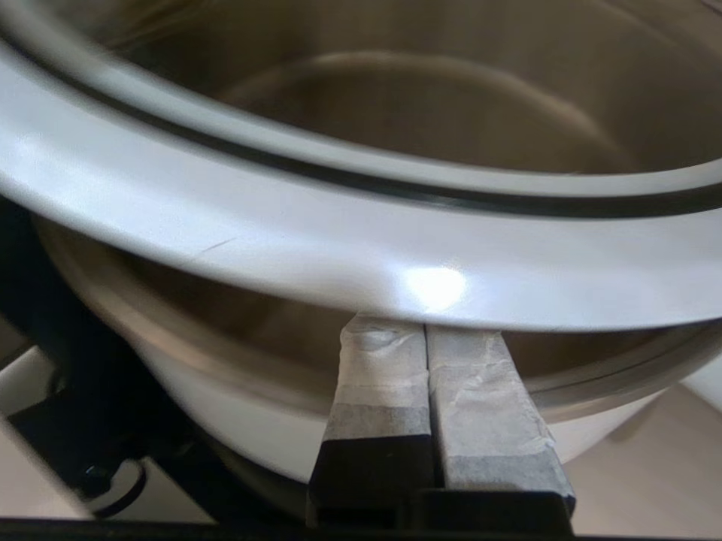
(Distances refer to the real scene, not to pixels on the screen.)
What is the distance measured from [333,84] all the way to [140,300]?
214mm

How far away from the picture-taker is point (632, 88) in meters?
0.242

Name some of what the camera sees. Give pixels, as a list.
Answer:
- pot wall (233, 420)

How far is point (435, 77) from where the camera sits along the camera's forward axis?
0.310 meters

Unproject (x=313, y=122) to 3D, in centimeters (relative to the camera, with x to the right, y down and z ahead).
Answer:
(-2.9, -9.1, 30.0)

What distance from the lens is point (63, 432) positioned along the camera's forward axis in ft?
0.771

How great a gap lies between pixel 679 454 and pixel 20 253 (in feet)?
1.311

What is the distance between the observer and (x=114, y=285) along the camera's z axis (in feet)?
0.455

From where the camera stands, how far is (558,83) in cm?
27.7

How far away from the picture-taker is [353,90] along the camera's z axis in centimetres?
30.6

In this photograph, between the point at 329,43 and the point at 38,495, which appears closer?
the point at 38,495

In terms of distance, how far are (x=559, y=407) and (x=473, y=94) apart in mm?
232

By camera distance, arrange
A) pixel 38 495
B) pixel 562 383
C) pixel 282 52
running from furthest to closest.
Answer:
1. pixel 282 52
2. pixel 38 495
3. pixel 562 383

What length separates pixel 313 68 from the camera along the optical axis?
303 mm

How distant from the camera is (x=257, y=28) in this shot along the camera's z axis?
280mm

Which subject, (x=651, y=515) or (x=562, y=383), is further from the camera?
(x=651, y=515)

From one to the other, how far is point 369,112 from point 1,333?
246mm

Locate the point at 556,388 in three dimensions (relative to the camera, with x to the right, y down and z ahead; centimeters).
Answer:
(5.4, 3.3, 13.1)
